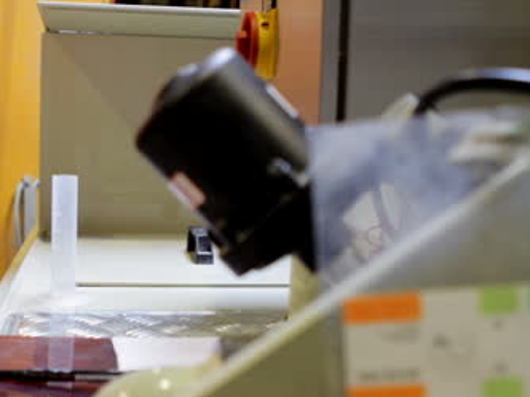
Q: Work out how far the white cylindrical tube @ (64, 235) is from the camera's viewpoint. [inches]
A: 70.2 inches.
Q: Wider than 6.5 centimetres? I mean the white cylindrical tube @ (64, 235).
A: Nope.
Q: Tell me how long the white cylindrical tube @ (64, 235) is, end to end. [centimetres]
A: 21.3 centimetres.
